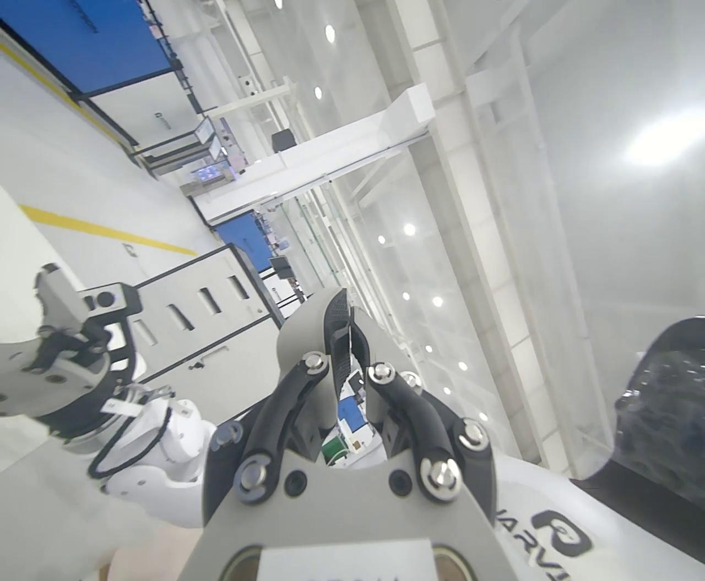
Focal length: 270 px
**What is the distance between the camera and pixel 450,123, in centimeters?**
approximately 251.1cm

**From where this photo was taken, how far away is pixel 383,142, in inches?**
approximately 120.0in

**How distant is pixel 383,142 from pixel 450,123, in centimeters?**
approximately 82.7cm

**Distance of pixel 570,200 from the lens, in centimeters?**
approximately 218.0cm

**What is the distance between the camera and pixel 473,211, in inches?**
approximately 108.7in

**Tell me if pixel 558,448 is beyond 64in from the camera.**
yes

